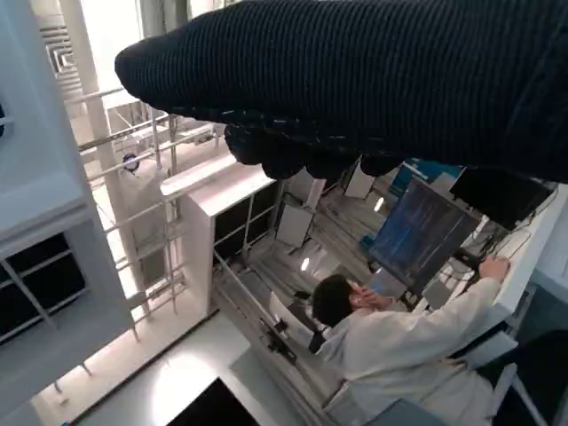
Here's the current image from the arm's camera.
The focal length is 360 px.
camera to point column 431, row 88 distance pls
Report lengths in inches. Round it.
2
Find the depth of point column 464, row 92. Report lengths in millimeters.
56
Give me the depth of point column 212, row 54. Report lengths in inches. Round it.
3
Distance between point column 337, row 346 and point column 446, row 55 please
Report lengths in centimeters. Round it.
126
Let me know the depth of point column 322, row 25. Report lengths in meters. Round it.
0.06
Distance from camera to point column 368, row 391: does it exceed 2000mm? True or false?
false
